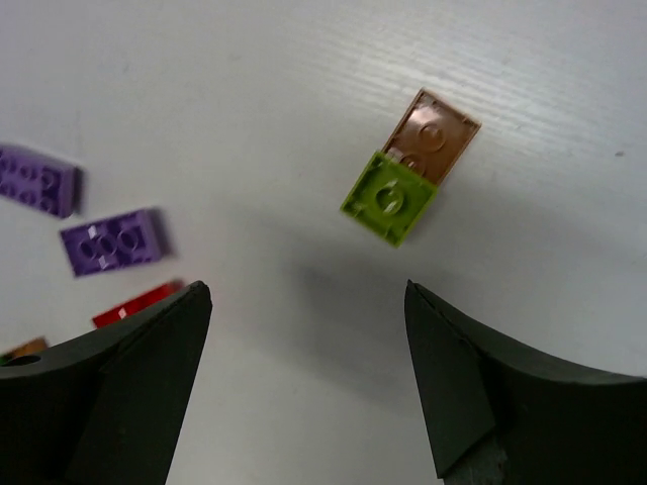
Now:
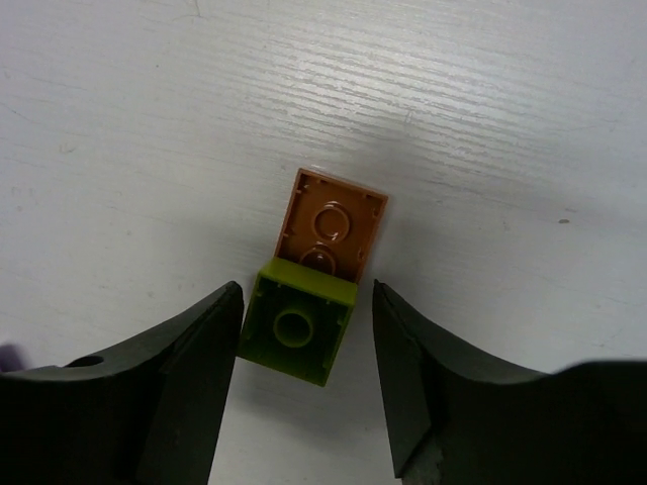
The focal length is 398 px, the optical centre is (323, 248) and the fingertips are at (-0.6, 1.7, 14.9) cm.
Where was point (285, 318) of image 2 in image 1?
[383, 192]
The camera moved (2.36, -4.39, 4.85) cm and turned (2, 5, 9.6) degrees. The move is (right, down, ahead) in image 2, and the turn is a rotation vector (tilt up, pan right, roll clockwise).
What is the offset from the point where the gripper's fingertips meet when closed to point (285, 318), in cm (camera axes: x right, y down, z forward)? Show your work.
Match in image 1: (383, 192)
Lens distortion: small
Corrected for the turn = (383, 192) rotated by (-2, -5, -9.6) degrees = (339, 200)
Parallax in y = 200 - 318 = -118 px
Pixels from centre = 200 - 248 = -48 px
Depth = (focal length × move down - pixels from centre × move ahead) / parallax = (398 × (-4.39) - (-48) × 4.85) / (-118) = (-1747.22 - (-232.8)) / (-118) = -1514.42 / (-118) = 12.8 cm
Right of the camera = (x - centre x) × depth / focal length = (285 - 323) × 12.8 / 398 = -1.2 cm
Down from the camera = (y - centre y) × depth / focal length = (318 - 248) × 12.8 / 398 = 2.3 cm
From the fingertips = (right, down, depth) - fingertips = (-1.2, 2.3, 12.8) - (-0.6, 1.7, 14.9) = (-0.6, 0.6, -2.1) cm
Is that point where the fingertips would close? maybe
